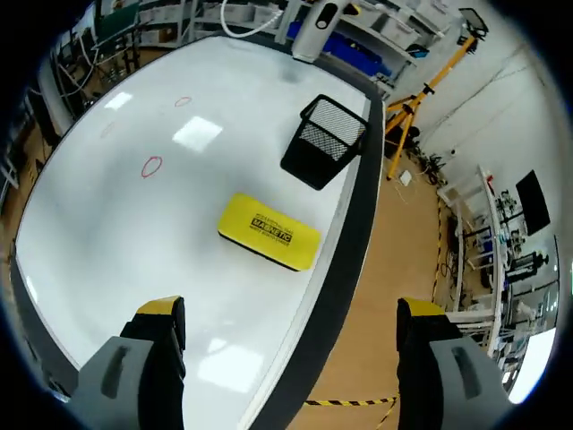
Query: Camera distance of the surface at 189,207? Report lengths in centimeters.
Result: The depth is 20.3 centimeters.
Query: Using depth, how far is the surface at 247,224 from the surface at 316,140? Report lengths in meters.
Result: ~0.117 meters
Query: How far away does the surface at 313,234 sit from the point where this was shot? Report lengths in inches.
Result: Depth: 8.4 inches.
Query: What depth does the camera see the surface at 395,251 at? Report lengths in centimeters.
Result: 130.3 centimeters.
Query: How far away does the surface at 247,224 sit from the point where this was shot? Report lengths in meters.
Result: Looks like 0.194 meters.
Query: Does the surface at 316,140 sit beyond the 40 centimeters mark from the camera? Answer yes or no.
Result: no
